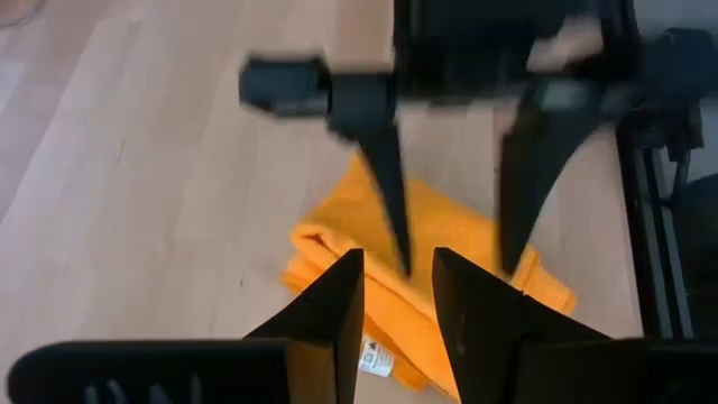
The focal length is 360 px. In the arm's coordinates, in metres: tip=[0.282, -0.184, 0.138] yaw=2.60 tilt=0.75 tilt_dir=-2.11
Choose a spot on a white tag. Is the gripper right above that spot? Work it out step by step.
White tag: at (376, 359)
Going straight down, the gripper lands at: (379, 317)
Error right in the image: about -0.002 m
Error up in the image: about -0.024 m
Image right, in the arm's axes = (cos(yaw), sin(yaw)) = (cos(2.60), sin(2.60)) = (-0.857, 0.516)
Image up, in the arm's axes = (-sin(yaw), cos(yaw)) = (-0.516, -0.857)
Move = error right * image right + error up * image up = -0.002 * (-0.857, 0.516) + (-0.024) * (-0.516, -0.857) = (0.014, 0.020) m
Goal = tip + move = (0.282, -0.184) + (0.014, 0.020) = (0.296, -0.164) m
Length of the move = sqrt(0.014^2 + 0.020^2) = 0.024 m
Lined up (within 0.02 m)? 0.024 >= 0.02, so no
